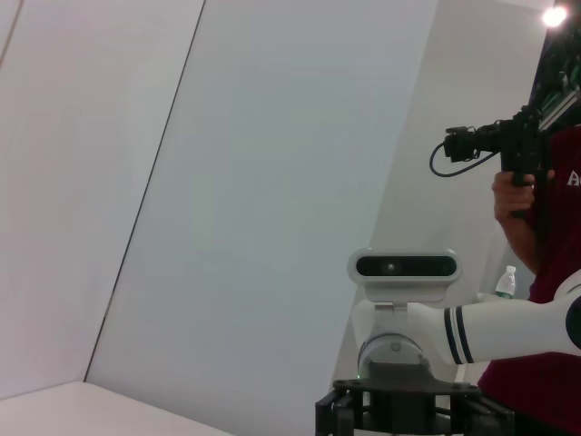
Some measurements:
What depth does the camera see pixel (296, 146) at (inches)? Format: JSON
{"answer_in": 36.7}
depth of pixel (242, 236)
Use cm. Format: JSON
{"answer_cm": 91.8}
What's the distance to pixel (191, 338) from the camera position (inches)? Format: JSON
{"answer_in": 36.1}
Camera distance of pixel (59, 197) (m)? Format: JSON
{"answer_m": 0.708}
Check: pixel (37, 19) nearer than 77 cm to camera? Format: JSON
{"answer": true}
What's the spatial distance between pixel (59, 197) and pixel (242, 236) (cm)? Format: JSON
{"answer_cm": 30.7}
